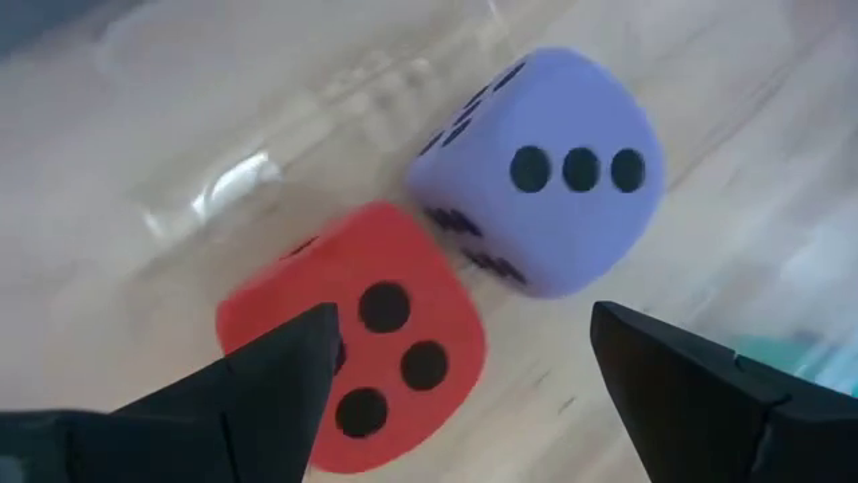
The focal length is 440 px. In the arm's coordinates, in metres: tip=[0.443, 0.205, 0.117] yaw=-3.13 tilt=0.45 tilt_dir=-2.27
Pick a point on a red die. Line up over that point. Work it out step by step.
Red die: pixel (370, 266)
Where the gripper would land: (428, 301)
Error right in the image ≈ -0.020 m
Error up in the image ≈ 0.012 m
Image right, in the arm's axes = (cos(yaw), sin(yaw)) = (cos(-3.13), sin(-3.13)) = (-1.000, -0.012)
Image up, in the arm's axes = (-sin(yaw), cos(yaw)) = (0.012, -1.000)
Move = error right × image right + error up × image up = -0.020 × (-1.000, -0.012) + 0.012 × (0.012, -1.000) = (0.020, -0.012) m
Goal = tip + move = (0.443, 0.205) + (0.020, -0.012) = (0.463, 0.193) m
Length of the move = √(0.020² + (-0.012)²) = 0.023 m
Lined up before moving (within 0.02 m)? 0.023 ≥ 0.02, so no
